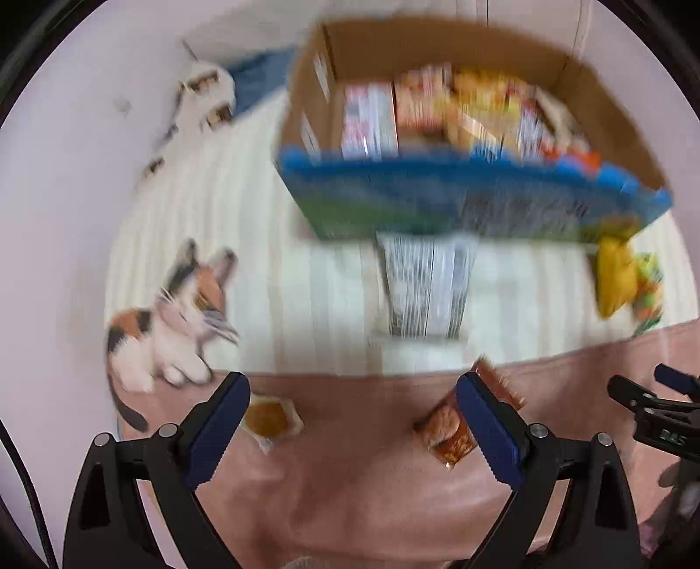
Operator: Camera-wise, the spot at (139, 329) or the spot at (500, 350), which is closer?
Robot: The spot at (500, 350), I think.
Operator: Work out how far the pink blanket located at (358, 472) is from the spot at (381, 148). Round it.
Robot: Looks like 30 cm.
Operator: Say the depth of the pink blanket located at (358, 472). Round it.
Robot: I'd say 20 cm.
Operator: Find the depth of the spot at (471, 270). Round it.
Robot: I'd estimate 21 cm.
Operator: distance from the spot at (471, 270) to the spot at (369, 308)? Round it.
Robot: They're about 9 cm apart.
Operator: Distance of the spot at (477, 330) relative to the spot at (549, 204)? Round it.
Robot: 12 cm or so.
